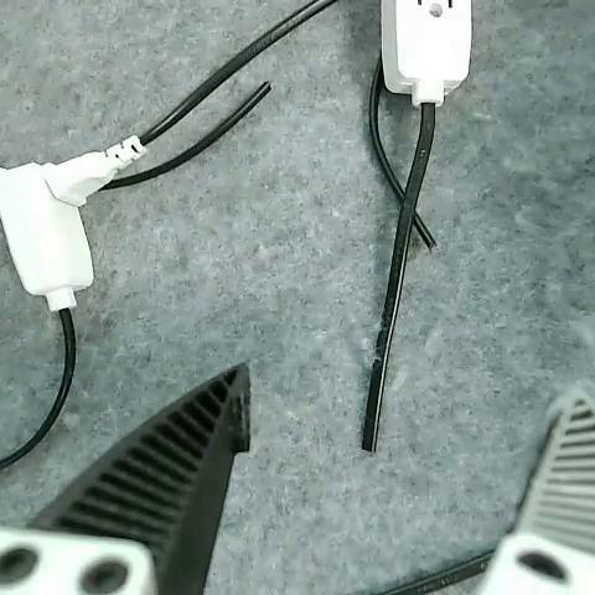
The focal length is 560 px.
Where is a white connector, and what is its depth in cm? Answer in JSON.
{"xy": [428, 34], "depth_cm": 19.7}
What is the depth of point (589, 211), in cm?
20.1
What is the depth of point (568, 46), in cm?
21.2
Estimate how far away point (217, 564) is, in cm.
20.4
